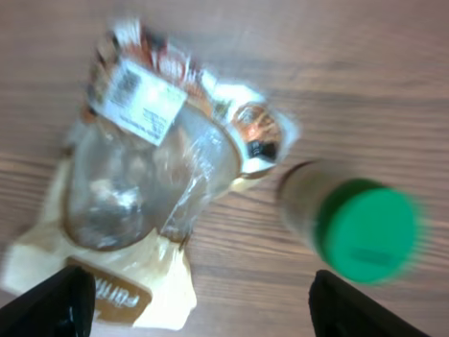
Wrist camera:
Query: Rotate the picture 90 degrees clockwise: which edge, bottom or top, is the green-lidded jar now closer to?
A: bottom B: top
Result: A: bottom
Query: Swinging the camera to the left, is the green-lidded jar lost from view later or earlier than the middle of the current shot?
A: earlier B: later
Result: A: earlier
